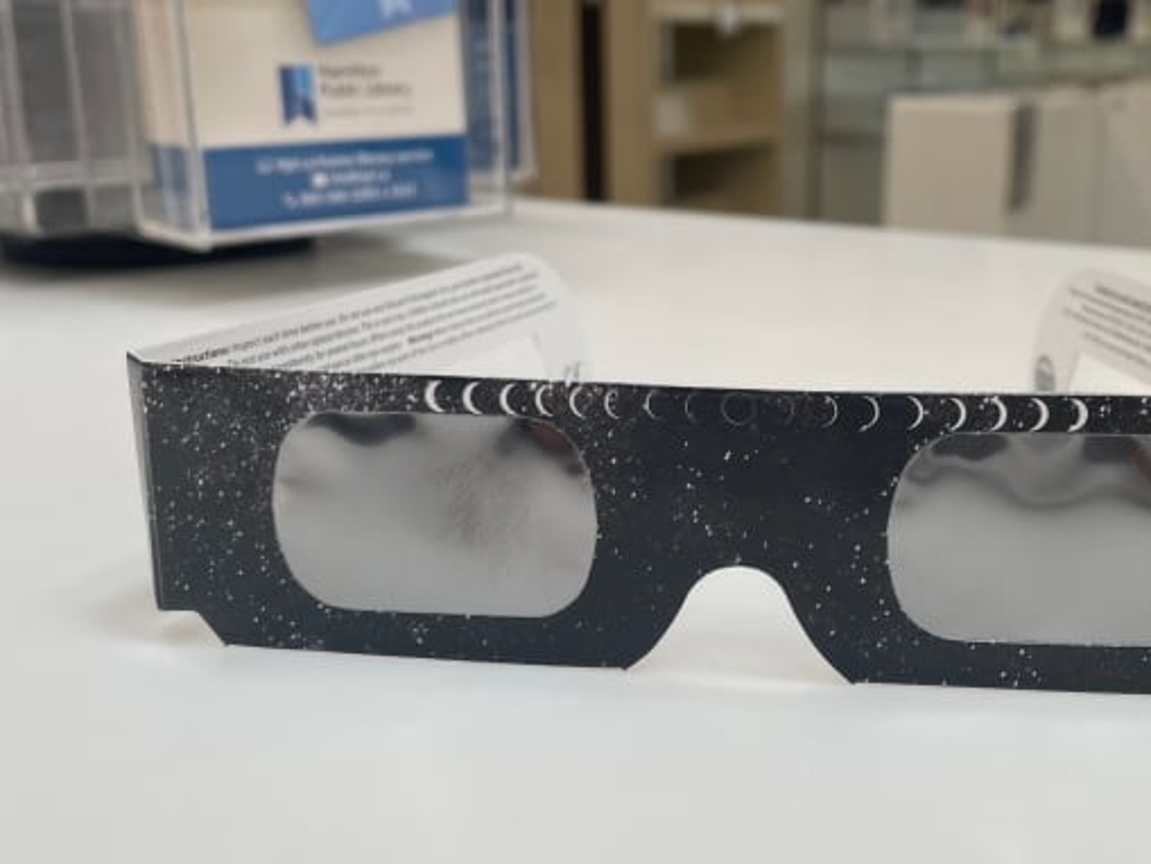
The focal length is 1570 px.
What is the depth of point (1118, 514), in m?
0.170
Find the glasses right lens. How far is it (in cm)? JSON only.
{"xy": [1068, 539], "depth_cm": 17.0}
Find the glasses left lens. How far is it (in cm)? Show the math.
Location: (435, 514)
Opposite edges: (274, 498), (595, 530)
Size in the image = √((595 − 274)² + (530 − 498)²) = 323 px
Physical size ≈ 3.6 cm
Distance from the camera = focal length × physical size ÷ size in the image = 1570 × 3.6 ÷ 323 = 17.5 cm
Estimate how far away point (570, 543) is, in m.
0.174
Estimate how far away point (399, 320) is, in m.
0.217
